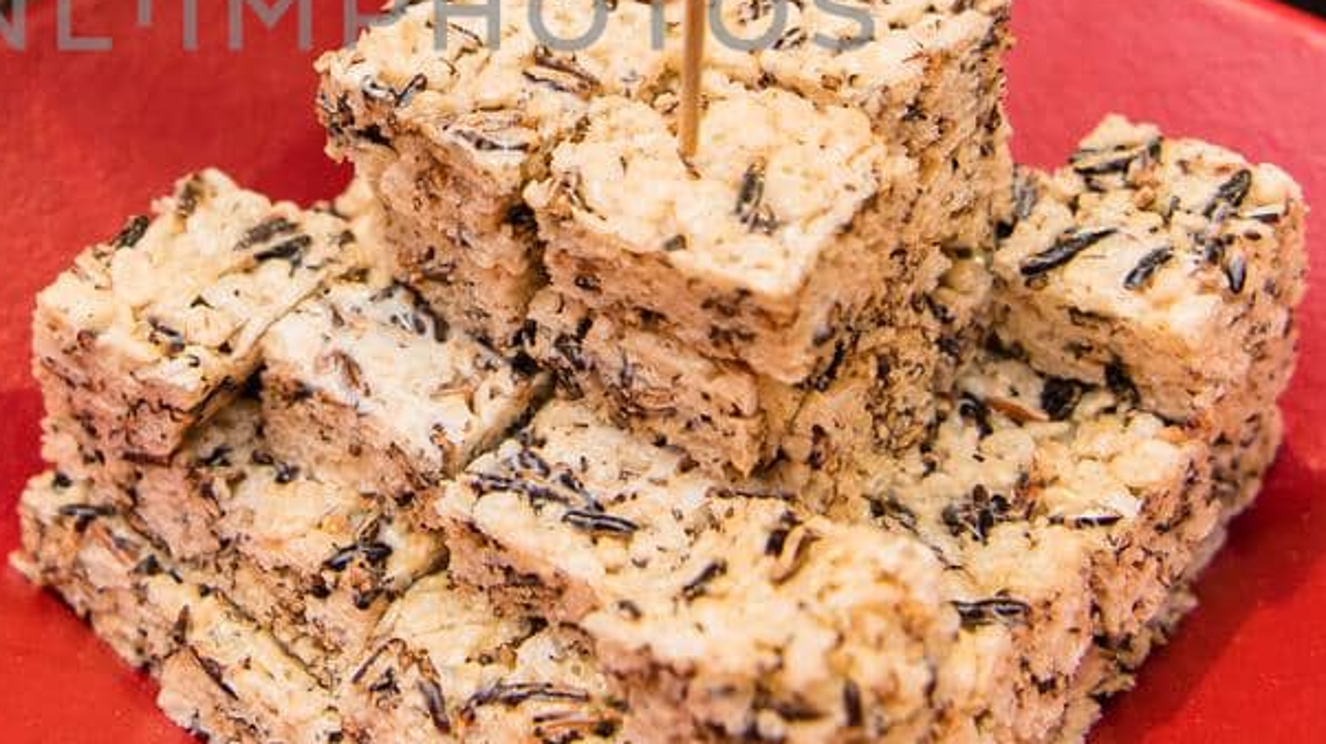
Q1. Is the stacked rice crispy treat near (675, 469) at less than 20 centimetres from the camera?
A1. nope

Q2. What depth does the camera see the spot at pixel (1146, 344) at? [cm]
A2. 34.2 centimetres

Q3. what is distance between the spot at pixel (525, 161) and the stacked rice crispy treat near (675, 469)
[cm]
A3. 4.4 centimetres

